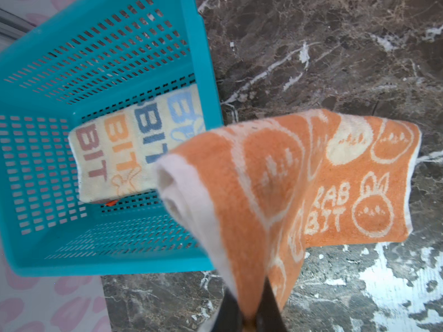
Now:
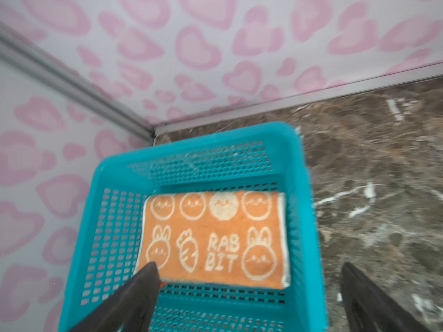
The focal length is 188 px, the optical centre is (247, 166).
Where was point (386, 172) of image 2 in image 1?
[323, 24]
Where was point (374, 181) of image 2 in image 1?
[309, 39]
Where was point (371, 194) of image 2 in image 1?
[306, 57]
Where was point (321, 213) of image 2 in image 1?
[254, 93]
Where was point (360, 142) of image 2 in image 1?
out of view
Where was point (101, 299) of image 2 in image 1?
[47, 226]
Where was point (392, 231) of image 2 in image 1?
[325, 96]
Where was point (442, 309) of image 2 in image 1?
hidden
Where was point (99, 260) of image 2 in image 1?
[28, 193]
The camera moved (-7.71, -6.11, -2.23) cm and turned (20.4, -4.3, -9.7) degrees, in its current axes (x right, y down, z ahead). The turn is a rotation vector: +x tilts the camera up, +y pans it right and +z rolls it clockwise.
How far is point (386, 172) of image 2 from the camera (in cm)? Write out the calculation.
In image 1: (323, 24)
Lens distortion: small, but non-square pixels can throw off triangulation
Depth ≈ 27.3 cm
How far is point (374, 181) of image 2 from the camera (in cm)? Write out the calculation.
In image 1: (309, 39)
Lens distortion: small, but non-square pixels can throw off triangulation
Depth ≈ 27.6 cm
